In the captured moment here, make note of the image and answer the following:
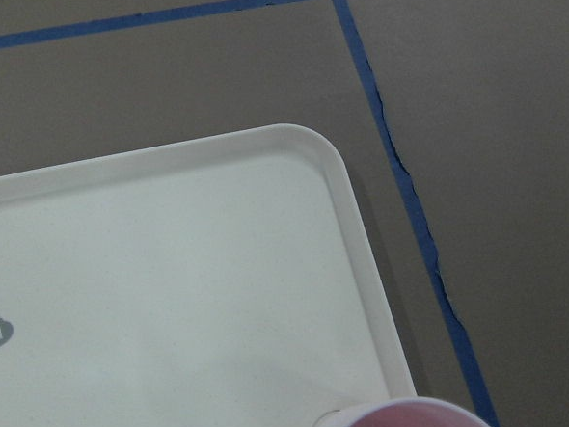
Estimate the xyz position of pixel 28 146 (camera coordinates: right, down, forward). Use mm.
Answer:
(-149, -39, 263)

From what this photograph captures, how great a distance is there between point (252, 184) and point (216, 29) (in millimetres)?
113

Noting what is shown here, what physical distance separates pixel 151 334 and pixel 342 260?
10.9cm

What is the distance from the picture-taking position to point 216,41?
0.293m

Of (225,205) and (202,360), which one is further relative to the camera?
(225,205)

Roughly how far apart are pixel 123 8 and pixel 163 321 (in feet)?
0.677

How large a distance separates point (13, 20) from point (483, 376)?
1.165ft

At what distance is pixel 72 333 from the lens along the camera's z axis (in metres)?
0.230

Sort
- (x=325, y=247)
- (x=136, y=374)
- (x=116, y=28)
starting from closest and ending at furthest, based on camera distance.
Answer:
(x=136, y=374), (x=325, y=247), (x=116, y=28)

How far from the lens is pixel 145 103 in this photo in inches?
10.88

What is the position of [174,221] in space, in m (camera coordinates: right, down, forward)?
(-0.062, 0.004, 0.252)

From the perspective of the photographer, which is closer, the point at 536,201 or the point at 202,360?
the point at 202,360

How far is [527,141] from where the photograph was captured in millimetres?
284

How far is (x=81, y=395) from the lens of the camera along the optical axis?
221 millimetres

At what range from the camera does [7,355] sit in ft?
0.738

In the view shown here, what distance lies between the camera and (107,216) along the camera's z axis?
0.251m

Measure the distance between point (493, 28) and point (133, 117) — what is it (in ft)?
0.817

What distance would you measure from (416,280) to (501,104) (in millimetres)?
134

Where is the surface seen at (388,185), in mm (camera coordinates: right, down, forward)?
(62, -17, 269)

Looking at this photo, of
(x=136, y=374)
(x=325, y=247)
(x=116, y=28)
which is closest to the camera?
(x=136, y=374)

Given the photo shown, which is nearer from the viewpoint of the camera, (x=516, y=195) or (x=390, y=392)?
(x=390, y=392)

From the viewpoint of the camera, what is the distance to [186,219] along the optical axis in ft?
0.830

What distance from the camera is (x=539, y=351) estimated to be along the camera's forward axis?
243 millimetres
